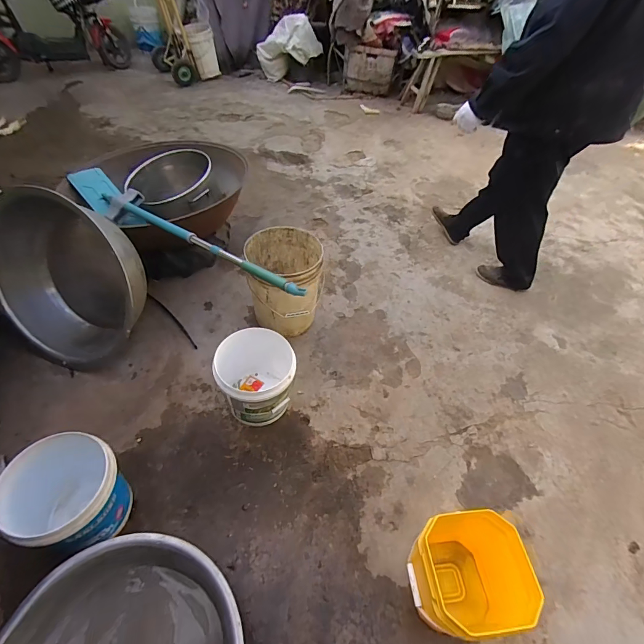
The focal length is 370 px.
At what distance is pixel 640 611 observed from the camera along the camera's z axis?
1.043 meters

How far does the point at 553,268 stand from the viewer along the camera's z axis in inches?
81.13

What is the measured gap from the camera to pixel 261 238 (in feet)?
4.946

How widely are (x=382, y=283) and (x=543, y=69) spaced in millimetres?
1016

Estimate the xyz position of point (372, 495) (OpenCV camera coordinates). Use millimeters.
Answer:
(164, 560, 1206)

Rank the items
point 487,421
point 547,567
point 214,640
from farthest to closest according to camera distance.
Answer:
point 487,421, point 547,567, point 214,640

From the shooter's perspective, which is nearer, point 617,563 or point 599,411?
point 617,563

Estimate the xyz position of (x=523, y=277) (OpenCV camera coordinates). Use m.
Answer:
(0.969, -0.212, 1.804)

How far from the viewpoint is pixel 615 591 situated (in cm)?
107.2

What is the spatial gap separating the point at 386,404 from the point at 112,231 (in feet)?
3.800

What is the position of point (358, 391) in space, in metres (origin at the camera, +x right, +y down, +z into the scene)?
(0.143, 0.273, 1.464)

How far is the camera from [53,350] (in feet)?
4.893

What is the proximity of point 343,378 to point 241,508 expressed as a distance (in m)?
0.591

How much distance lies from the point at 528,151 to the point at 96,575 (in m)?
1.931

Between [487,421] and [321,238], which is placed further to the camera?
[321,238]

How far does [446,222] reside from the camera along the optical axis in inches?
84.67

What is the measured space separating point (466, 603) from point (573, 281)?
168.9 centimetres

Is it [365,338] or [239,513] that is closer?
[239,513]

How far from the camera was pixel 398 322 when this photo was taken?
1720 mm

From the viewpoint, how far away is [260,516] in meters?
1.153

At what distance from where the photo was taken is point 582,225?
94.17 inches

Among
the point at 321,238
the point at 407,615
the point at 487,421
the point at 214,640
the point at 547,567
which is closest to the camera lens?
the point at 214,640

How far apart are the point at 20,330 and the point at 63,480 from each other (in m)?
0.663
